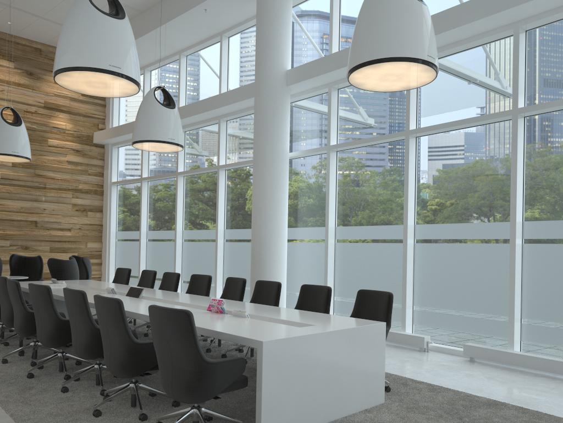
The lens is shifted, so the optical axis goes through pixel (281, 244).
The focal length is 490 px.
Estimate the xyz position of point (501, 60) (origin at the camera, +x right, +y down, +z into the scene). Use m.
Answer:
(2.89, -2.43, 6.41)

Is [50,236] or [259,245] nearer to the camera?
[259,245]

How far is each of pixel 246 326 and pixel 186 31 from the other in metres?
8.85

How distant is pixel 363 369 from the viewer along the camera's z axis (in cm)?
420

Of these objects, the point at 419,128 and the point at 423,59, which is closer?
the point at 423,59

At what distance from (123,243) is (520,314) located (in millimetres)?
10682

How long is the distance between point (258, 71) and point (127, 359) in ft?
20.8

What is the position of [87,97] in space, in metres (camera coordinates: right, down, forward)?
(-5.45, -4.14, 13.71)

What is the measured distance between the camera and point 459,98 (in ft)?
22.4

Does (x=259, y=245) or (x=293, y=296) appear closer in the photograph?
(x=259, y=245)

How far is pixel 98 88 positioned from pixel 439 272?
16.6 feet

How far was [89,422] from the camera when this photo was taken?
3.76 meters

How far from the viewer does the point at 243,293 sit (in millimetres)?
6678

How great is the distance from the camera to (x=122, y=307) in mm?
3800

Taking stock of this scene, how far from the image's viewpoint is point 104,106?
46.0ft

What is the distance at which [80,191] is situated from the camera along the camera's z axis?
1361cm

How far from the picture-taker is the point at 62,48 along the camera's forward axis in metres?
4.85

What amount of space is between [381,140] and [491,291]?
111 inches

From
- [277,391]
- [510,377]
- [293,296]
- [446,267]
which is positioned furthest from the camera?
[293,296]

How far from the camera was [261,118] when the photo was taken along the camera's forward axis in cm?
864

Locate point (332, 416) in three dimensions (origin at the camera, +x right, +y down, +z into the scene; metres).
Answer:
(0.41, 1.37, 3.91)

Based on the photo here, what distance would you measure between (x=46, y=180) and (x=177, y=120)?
6.54 m

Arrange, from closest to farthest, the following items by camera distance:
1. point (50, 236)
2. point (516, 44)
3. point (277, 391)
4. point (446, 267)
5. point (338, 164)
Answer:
point (277, 391) → point (516, 44) → point (446, 267) → point (338, 164) → point (50, 236)
